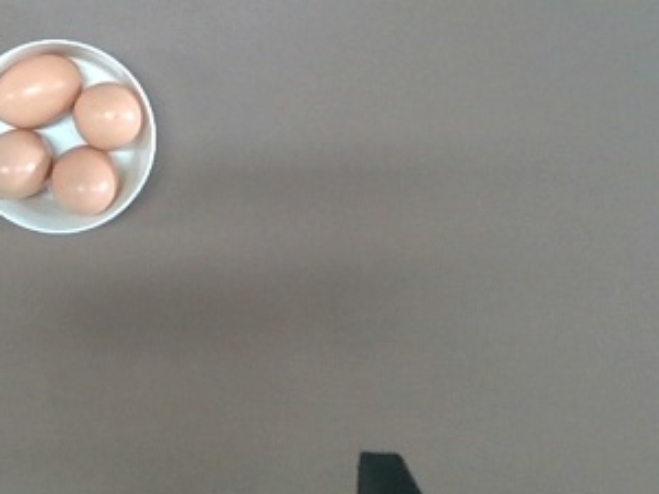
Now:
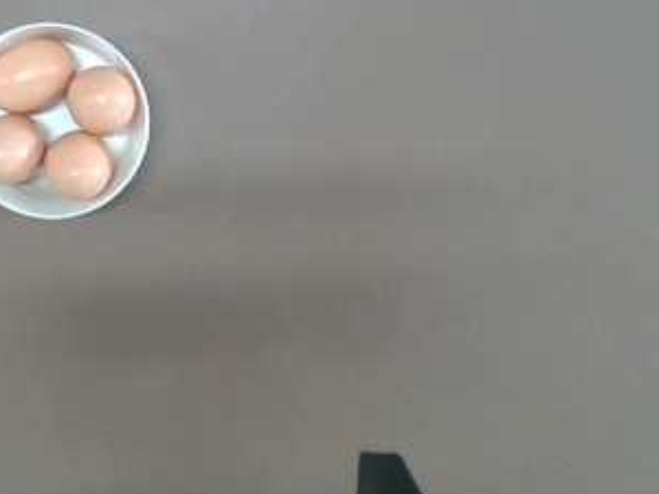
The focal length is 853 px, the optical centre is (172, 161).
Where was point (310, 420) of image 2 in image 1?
[313, 431]
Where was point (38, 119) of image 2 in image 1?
[45, 133]
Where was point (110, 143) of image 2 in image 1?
[117, 158]
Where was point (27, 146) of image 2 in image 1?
[34, 160]
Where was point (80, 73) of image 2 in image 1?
[86, 89]
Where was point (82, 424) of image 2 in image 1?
[86, 434]
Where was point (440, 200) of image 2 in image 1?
[443, 215]
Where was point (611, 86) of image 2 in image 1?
[615, 103]
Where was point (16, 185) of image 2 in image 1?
[23, 199]
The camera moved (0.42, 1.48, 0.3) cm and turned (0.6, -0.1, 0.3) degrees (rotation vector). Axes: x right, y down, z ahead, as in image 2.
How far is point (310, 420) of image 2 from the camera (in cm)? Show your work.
Match in image 1: (313, 431)
Lens distortion: small
Corrected for the turn = (313, 431) rotated by (-0.6, 0.1, -0.3) degrees = (316, 440)
Parallax in y = 440 - 420 = 20 px
Pixels from centre = 440 - 161 = 279 px
Depth = (focal length * move down - pixels from centre * move ahead) / parallax = (853 * 1.48 - 279 * 0.3) / 20 = (1262.44 - 83.7) / 20 = 1178.74 / 20 = 58.9 cm
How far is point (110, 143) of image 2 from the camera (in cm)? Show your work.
Match in image 1: (117, 158)
Lens distortion: small
Corrected for the turn = (117, 158) rotated by (-0.6, 0.1, -0.3) degrees = (119, 167)
Parallax in y = 167 - 143 = 24 px
Pixels from centre = 167 - 161 = 6 px
Depth = (focal length * move down - pixels from centre * move ahead) / parallax = (853 * 1.48 - 6 * 0.3) / 24 = (1262.44 - 1.8) / 24 = 1260.64 / 24 = 52.5 cm
